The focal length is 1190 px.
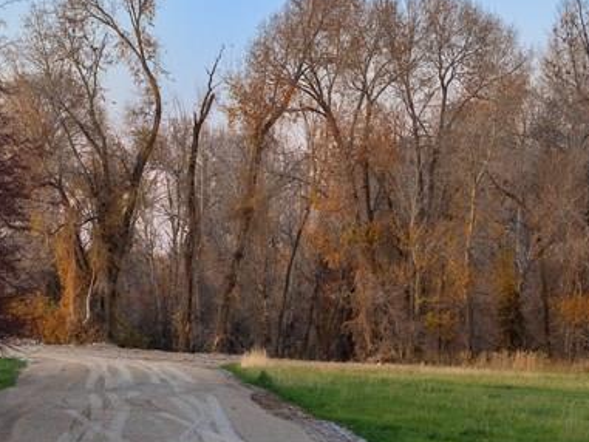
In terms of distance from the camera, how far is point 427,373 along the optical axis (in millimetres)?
36027

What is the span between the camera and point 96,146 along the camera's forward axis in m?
52.0

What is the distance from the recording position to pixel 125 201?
52.7 m

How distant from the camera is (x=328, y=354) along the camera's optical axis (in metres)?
62.7

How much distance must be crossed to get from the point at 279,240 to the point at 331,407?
44.8 meters

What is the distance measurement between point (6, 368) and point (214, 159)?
129 ft

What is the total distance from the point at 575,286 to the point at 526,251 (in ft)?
9.41

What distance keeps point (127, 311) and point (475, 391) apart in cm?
4056

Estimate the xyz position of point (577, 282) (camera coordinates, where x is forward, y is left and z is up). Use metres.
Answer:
(56.97, -12.91, -2.85)

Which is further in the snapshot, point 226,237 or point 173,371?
point 226,237

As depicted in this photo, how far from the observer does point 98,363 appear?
33615mm

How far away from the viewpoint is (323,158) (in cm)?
5512

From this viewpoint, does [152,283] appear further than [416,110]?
Yes

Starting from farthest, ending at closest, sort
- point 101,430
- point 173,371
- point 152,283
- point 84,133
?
point 152,283, point 84,133, point 173,371, point 101,430

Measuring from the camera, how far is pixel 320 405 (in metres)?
21.4

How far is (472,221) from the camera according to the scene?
55.8 metres

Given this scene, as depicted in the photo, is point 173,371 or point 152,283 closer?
point 173,371

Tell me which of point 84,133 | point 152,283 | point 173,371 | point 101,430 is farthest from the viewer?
point 152,283

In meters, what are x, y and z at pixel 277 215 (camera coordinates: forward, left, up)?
(64.15, 0.96, 0.28)

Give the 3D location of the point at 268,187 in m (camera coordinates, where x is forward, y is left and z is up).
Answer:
(58.28, 1.32, 1.61)

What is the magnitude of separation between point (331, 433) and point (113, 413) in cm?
337

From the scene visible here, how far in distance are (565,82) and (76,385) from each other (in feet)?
121

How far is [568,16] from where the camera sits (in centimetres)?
5435
